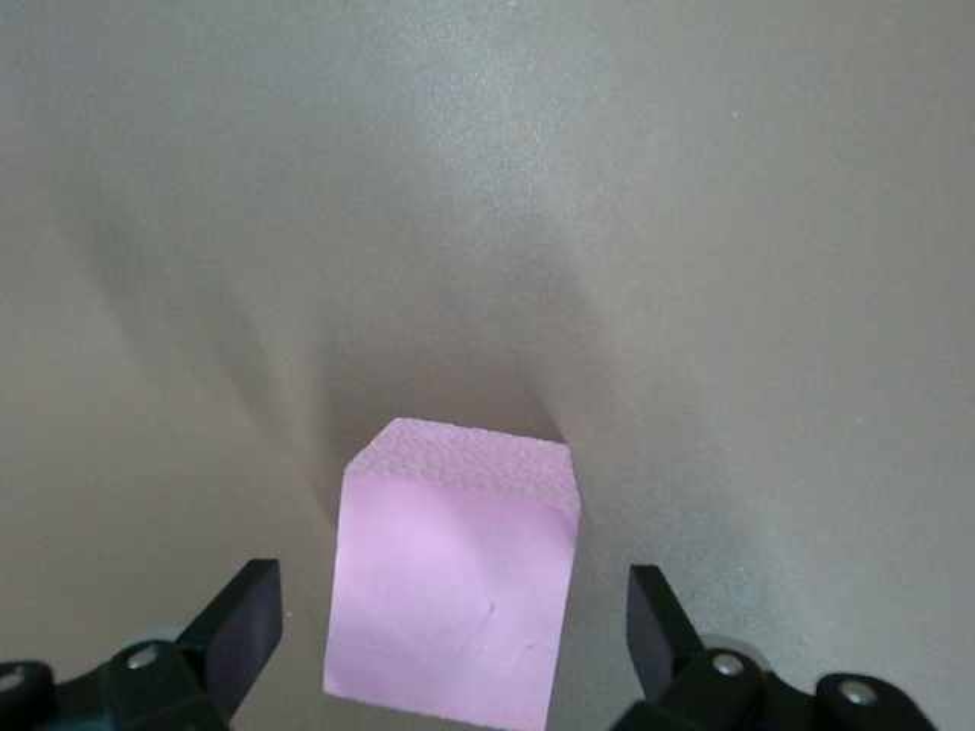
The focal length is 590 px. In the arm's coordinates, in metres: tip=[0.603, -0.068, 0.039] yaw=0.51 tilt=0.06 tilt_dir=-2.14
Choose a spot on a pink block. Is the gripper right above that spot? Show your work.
Pink block: pixel (459, 518)
Spot straight below the gripper: (455, 595)
Offset right in the image ≈ 0.003 m
Offset up in the image ≈ 0.028 m
Image right, in the arm's axes = (cos(yaw), sin(yaw)) = (cos(0.51), sin(0.51)) = (0.873, 0.488)
Image up, in the arm's axes = (-sin(yaw), cos(yaw)) = (-0.488, 0.873)
Move = offset right * image right + offset up * image up = 0.003 * (0.873, 0.488) + 0.028 * (-0.488, 0.873) = (-0.011, 0.026) m
Target = tip + move = (0.603, -0.068) + (-0.011, 0.026) = (0.592, -0.042) m
Distance to move = sqrt((-0.011)^2 + 0.026^2) = 0.028 m
Lined up (within 0.02 m)? 0.028 >= 0.02, so no
